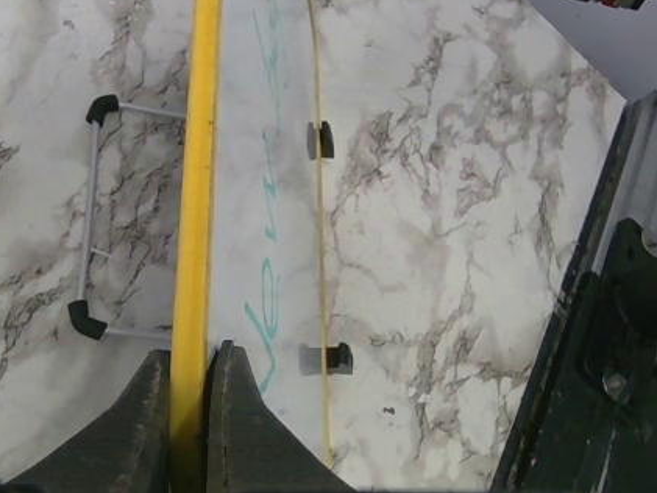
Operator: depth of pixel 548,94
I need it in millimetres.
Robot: 715
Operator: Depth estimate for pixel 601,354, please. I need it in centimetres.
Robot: 58.0
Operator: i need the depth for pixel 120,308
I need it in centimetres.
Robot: 37.0
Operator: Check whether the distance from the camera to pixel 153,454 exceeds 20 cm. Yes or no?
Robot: no
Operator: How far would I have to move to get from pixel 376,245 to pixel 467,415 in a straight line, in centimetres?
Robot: 13.5
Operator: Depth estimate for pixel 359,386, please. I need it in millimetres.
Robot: 444
